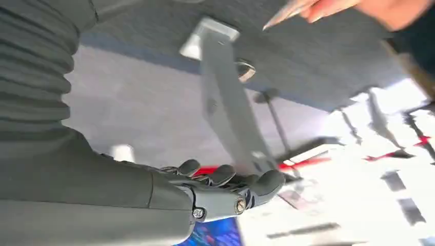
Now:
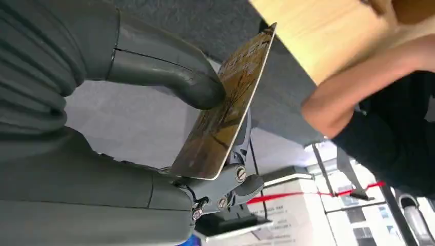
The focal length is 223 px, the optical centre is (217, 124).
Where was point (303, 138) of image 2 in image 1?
[330, 101]
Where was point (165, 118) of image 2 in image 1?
[182, 97]
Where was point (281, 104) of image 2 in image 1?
[301, 66]
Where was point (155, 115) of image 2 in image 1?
[172, 96]
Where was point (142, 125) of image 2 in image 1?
[161, 108]
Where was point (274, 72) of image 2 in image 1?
[288, 27]
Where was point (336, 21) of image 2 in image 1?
out of view
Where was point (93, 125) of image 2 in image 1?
[114, 115]
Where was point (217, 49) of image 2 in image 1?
[223, 8]
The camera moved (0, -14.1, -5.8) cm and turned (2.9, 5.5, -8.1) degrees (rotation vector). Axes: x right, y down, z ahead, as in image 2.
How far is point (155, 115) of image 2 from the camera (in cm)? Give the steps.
Match in image 1: (172, 96)
Lens distortion: small
With the camera's turn undone = (172, 96) rotated by (-2.9, -5.5, 8.1) degrees = (153, 99)
Shift in y = 99 - 115 = -16 px
Pixels from centre = 99 - 124 = -25 px
Depth = (focal length · move down - pixels from centre · move ahead) / shift = (223 · (-14.1) - (-25) · (-5.8)) / (-16) = (-3144.3 - 145) / (-16) = -3289.3 / (-16) = 205.6 cm
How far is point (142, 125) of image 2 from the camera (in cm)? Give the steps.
Match in image 1: (161, 108)
Lens distortion: small
With the camera's turn undone = (161, 108) rotated by (-2.9, -5.5, 8.1) degrees = (140, 110)
Shift in y = 110 - 125 = -15 px
Pixels from centre = 110 - 124 = -14 px
Depth = (focal length · move down - pixels from centre · move ahead) / shift = (223 · (-14.1) - (-14) · (-5.8)) / (-15) = (-3144.3 - 81.2) / (-15) = -3225.5 / (-15) = 215.0 cm
